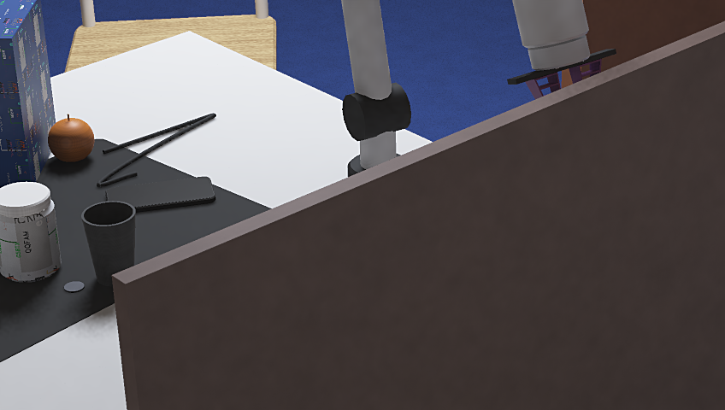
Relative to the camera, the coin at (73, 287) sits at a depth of 2.3m.
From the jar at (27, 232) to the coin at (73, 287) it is 0.1m.
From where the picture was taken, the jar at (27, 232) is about 2.3m away.
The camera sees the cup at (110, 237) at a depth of 2.2m.
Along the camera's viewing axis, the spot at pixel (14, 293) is 2.3m out.
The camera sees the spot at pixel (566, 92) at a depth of 1.8m.
